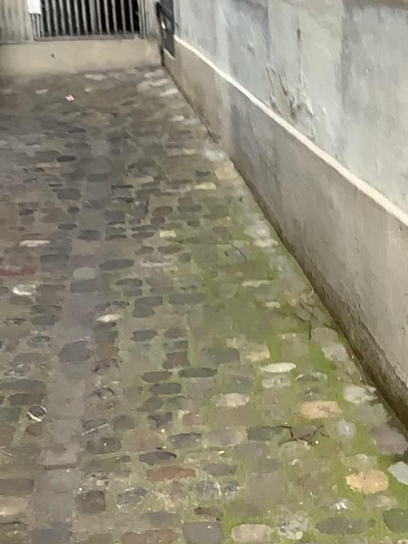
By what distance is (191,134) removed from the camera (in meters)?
4.79

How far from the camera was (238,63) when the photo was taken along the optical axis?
3938mm

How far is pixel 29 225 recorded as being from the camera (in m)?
3.83

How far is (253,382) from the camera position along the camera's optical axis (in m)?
2.72

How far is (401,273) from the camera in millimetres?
2406

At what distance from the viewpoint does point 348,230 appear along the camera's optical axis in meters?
2.76

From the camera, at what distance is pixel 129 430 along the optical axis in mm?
2551

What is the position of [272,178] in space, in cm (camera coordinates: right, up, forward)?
(24, 33, 360)

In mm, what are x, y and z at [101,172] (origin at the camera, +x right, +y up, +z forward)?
(-442, 425, 4352)

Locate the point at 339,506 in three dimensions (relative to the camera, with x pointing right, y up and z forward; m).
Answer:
(0.29, -0.50, 2.23)

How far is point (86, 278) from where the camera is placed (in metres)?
3.38

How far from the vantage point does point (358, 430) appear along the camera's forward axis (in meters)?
2.50
